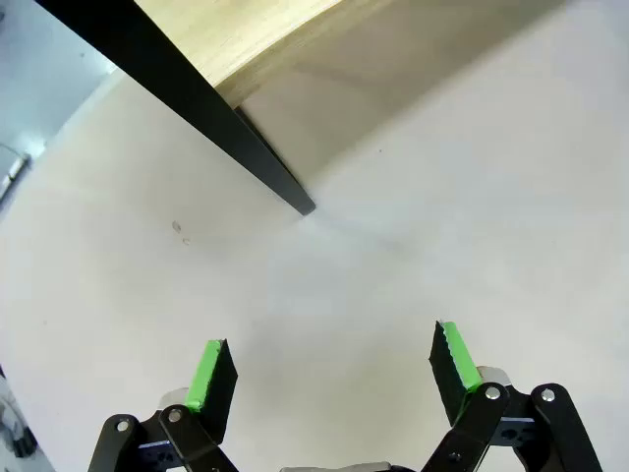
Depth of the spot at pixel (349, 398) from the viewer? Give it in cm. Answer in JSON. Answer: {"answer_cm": 22.2}
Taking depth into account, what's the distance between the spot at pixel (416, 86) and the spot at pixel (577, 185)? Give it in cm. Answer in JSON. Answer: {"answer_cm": 14.6}
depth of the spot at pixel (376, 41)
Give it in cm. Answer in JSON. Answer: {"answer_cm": 24.5}
